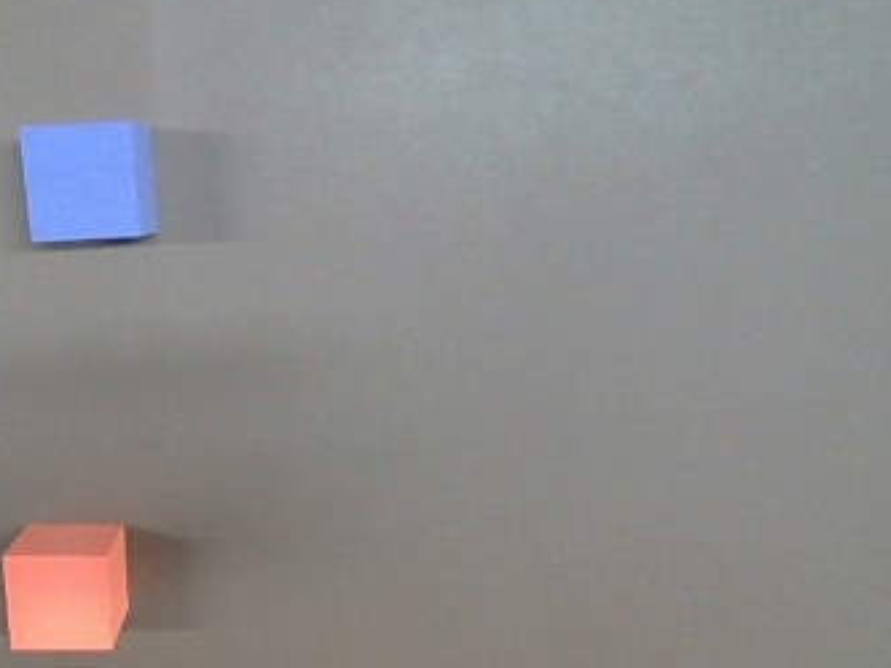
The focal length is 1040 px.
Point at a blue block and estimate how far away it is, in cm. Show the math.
Location: (89, 173)
Edge pixels: (85, 125), (93, 240)
Size in the image = sqrt((93 - 85)^2 + (240 - 125)^2) = 115 px
Real size: about 5.9 cm
Depth = focal length * real size / size in the image = 1040 * 5.9 / 115 = 53.4 cm
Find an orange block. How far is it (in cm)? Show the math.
Location: (65, 570)
Edge pixels: (65, 524), (65, 650)
Size in the image = 650 - 524 = 126 px
Real size: about 7.7 cm
Depth = focal length * real size / size in the image = 1040 * 7.7 / 126 = 63.6 cm
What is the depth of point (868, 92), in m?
0.576
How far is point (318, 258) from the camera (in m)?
0.611
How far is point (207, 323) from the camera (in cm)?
62.3
